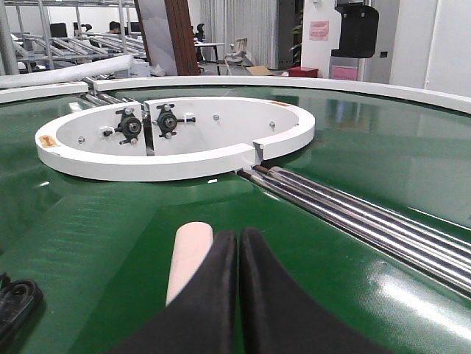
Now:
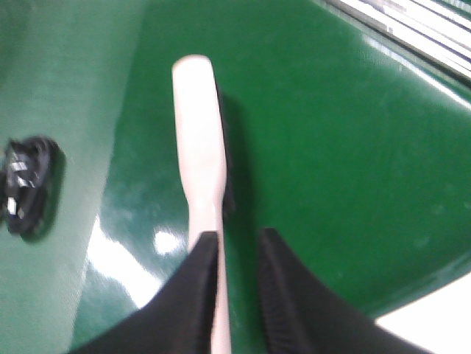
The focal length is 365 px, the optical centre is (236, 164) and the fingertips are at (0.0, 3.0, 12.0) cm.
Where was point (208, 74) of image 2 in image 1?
[207, 233]
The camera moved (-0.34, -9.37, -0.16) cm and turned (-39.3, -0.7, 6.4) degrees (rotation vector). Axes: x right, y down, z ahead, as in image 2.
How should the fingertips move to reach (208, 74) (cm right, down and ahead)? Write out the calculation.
In image 1: (207, 233)
Lens distortion: small
With the camera's turn undone = (207, 233) rotated by (39.3, 0.7, -6.4) degrees = (202, -31)
Parallax in y = -31 - 74 = -105 px
Pixels from centre = -31 - 164 = -195 px
Depth = (focal length * move down - pixels from centre * move ahead) / parallax = (365 * (-9.37) - (-195) * (-0.16)) / (-105) = (-3420.05 - 31.2) / (-105) = -3451.25 / (-105) = 32.9 cm
Right of the camera = (x - centre x) * depth / focal length = (208 - 236) * 32.9 / 365 = -2.5 cm
Down from the camera = (y - centre y) * depth / focal length = (74 - 164) * 32.9 / 365 = -8.1 cm
From the fingertips = (right, down, depth) - fingertips = (-2.5, -8.1, 32.9) - (0.0, 3.0, 12.0) = (-2.5, -11.1, 20.9) cm
Between the fingers? no
